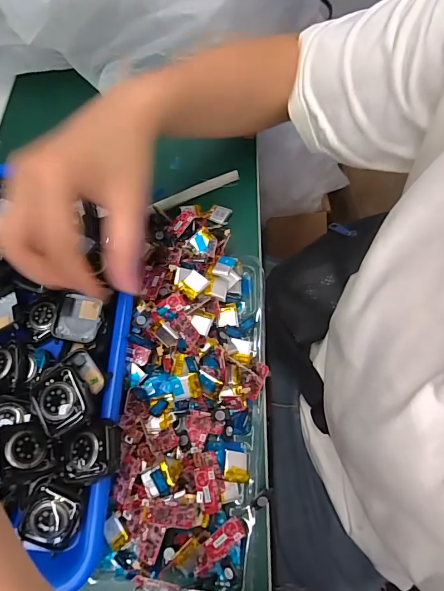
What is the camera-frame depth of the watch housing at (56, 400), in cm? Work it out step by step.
Opposite edges: (43, 372), (76, 426)
True size across the view ~ 4.3 cm
Size in pixels = sqrt((76 - 43)**2 + (426 - 372)**2) = 63 px
Focal length ~ 380 px
Depth = focal length * true size / size in pixels = 380 * 4.3 / 63 = 25.9 cm
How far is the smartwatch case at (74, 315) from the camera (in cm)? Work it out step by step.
Opposite edges: (85, 296), (73, 342)
True size across the view ~ 3.8 cm
Size in pixels = sqrt((85 - 73)**2 + (342 - 296)**2) = 48 px
Depth = focal length * true size / size in pixels = 380 * 3.8 / 48 = 30.1 cm
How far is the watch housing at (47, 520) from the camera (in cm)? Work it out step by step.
Opposite edges: (63, 483), (47, 550)
True size across the view ~ 4.5 cm
Size in pixels = sqrt((63 - 47)**2 + (550 - 483)**2) = 69 px
Depth = focal length * true size / size in pixels = 380 * 4.5 / 69 = 24.8 cm
